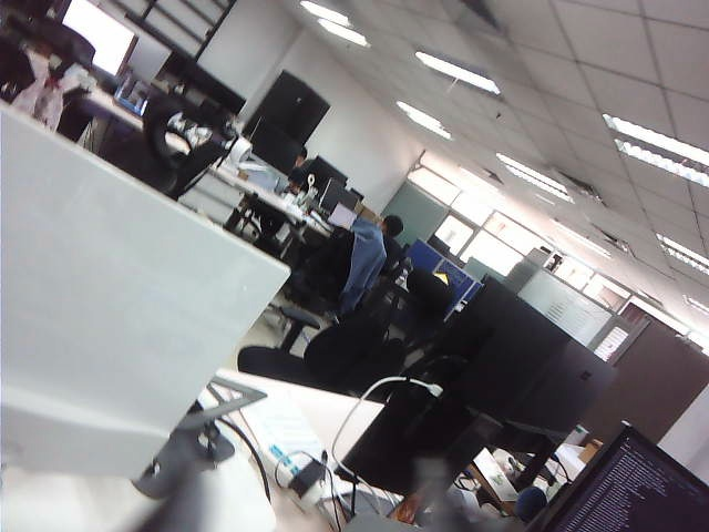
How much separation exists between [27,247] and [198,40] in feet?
19.696

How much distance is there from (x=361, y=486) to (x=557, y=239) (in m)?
6.141

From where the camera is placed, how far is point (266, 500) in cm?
89.1

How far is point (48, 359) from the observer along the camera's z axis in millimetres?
499

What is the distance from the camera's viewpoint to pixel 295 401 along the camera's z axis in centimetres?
136.2

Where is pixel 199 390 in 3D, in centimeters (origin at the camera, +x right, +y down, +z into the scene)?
(-19.2, 14.4, 59.0)

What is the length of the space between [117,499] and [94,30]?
340.4 centimetres

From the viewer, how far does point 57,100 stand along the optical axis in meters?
2.476

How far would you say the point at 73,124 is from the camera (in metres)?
2.665

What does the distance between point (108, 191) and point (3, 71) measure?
240.4 centimetres

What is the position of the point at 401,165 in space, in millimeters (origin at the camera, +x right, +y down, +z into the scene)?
(509, -1376, 6796)

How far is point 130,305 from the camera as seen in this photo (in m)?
0.510

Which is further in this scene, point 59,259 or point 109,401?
point 109,401

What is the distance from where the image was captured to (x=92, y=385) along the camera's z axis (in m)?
0.531

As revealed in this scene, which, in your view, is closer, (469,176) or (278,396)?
(278,396)

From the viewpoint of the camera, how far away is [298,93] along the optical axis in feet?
15.228

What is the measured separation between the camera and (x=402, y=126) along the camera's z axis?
6751 mm

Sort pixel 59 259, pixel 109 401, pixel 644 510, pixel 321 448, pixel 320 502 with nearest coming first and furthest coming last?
1. pixel 59 259
2. pixel 109 401
3. pixel 644 510
4. pixel 320 502
5. pixel 321 448

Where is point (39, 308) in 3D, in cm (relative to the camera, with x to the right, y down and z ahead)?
(-30.6, 3.9, 47.6)

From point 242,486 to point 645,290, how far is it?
22.422 feet

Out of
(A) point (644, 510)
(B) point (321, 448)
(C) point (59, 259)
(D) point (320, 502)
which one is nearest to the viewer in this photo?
(C) point (59, 259)

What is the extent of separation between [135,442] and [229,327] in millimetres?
176

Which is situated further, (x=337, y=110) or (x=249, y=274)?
(x=337, y=110)
